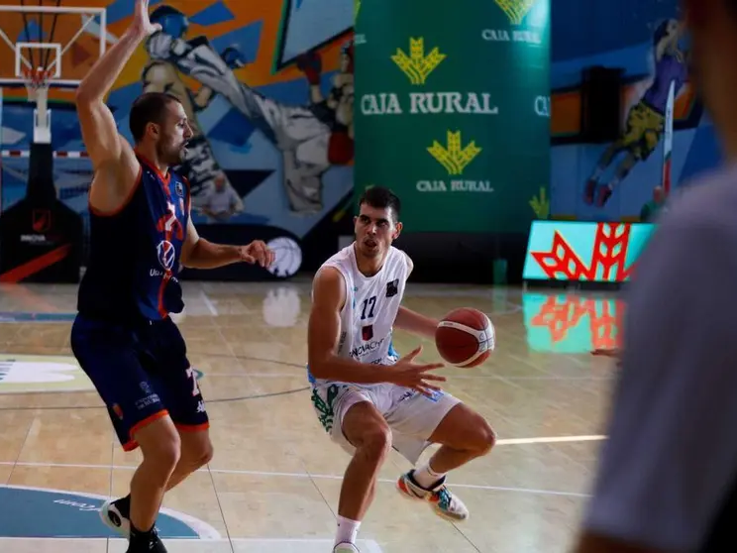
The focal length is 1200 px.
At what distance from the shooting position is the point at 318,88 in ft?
70.0

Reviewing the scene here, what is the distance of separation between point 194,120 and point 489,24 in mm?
5649

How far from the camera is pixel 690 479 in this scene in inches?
38.2

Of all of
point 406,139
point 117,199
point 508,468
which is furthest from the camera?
point 406,139

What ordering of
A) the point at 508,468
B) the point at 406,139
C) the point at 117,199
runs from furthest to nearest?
the point at 406,139 → the point at 508,468 → the point at 117,199

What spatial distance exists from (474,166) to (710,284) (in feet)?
58.7

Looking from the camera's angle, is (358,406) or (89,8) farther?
(89,8)

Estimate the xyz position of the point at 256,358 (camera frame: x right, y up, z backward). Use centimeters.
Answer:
(-103, -75, -1104)

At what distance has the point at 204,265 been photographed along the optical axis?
5.32 m

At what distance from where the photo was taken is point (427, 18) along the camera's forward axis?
18553mm

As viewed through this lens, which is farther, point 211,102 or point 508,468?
point 211,102

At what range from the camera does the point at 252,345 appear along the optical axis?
39.0 feet

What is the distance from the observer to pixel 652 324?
37.9 inches

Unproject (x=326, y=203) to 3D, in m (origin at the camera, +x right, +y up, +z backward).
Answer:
(-0.75, 1.30, -21.46)

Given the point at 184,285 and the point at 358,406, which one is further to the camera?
the point at 184,285

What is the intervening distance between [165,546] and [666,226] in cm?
455

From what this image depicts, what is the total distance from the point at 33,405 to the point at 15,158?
1296 centimetres

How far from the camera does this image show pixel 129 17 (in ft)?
68.9

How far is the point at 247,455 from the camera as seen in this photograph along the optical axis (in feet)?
23.1

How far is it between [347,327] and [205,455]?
817mm

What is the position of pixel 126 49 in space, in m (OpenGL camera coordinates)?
(-0.92, 0.87, -4.57)

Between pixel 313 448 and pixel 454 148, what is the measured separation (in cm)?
1188

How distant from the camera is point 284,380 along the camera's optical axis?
391 inches
